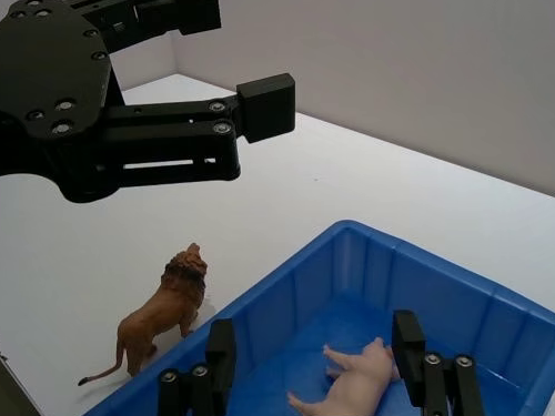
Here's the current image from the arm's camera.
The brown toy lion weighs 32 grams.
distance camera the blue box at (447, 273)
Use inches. 11.4 inches
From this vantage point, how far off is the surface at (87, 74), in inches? 5.2 inches
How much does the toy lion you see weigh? 32 grams
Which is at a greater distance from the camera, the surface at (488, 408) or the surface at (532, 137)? the surface at (532, 137)
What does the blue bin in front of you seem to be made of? It seems to be made of plastic.
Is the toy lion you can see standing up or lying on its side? Standing up
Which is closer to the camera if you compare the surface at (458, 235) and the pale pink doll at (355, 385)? the pale pink doll at (355, 385)
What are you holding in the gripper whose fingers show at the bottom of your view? You don't appear to be holding anything.
